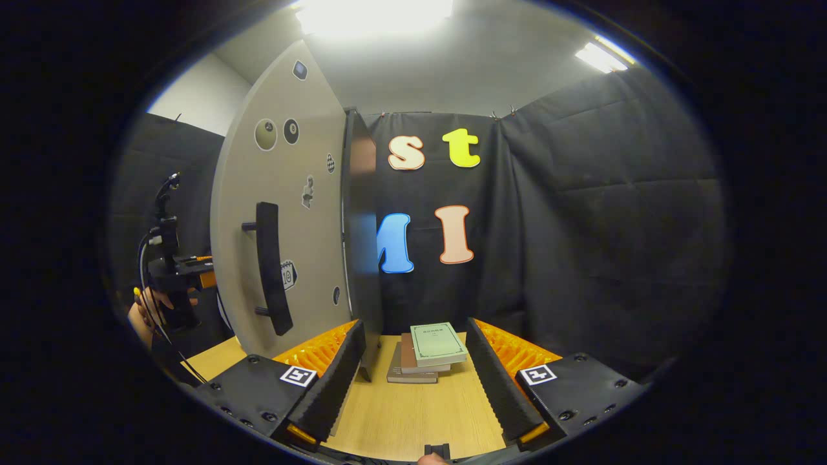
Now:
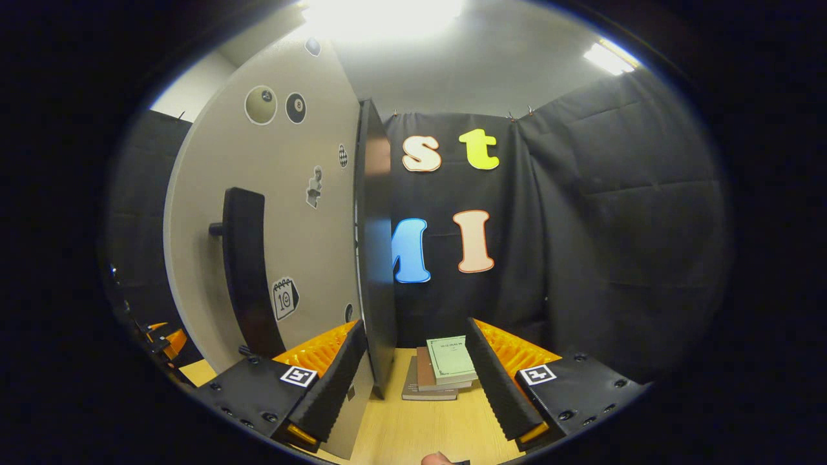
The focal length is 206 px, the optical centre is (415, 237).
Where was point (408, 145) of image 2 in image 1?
[393, 145]
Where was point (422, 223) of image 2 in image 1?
[406, 218]
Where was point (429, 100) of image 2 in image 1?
[416, 101]
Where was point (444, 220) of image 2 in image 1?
[427, 215]
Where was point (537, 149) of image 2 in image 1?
[517, 147]
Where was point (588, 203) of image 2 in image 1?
[565, 200]
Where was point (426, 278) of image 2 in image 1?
[410, 268]
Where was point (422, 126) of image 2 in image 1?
[408, 126]
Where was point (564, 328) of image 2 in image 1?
[543, 318]
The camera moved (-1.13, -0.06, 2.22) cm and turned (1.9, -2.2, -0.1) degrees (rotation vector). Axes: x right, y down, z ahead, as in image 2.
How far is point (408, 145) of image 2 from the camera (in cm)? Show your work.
Match in image 1: (393, 145)
Lens distortion: too large to triangulate
Depth by eye ≈ 27.7 cm
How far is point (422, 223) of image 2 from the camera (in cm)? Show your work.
Match in image 1: (406, 218)
Lens distortion: small
With the camera's turn undone = (406, 218) rotated by (-1.9, 2.2, 0.1) degrees = (414, 225)
Parallax in x = 414 - 422 = -8 px, too small to triangulate
Depth by eye ≈ 27.0 cm
